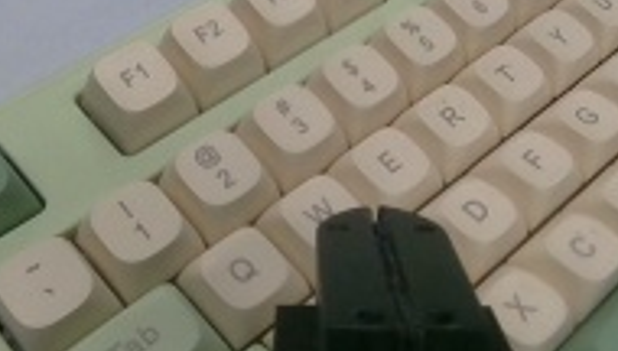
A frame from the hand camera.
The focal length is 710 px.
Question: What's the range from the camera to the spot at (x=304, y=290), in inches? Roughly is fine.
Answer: 5 inches.

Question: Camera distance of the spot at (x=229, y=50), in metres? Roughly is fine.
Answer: 0.15 metres.

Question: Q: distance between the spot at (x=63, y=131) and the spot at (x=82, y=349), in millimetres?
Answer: 50 millimetres.

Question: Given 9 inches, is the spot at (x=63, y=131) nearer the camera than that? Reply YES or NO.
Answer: YES.

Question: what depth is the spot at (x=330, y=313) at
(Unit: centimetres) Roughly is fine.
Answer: 7 centimetres.

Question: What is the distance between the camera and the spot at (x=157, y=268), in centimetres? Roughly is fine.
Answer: 12 centimetres.

